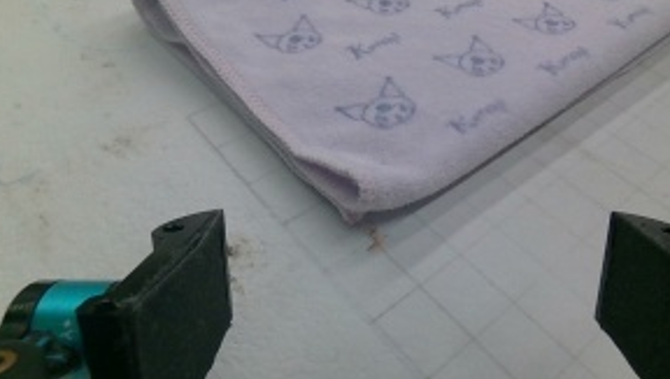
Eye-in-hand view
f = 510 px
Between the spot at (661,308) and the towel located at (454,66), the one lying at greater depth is the towel located at (454,66).
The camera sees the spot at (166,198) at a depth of 18.6 centimeters.
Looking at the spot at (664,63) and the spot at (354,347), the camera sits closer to the spot at (354,347).
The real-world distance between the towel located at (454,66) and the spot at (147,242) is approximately 14.5 centimeters.
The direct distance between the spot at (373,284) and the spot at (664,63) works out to 20.2 centimeters.
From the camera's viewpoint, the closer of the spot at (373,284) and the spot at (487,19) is the spot at (373,284).
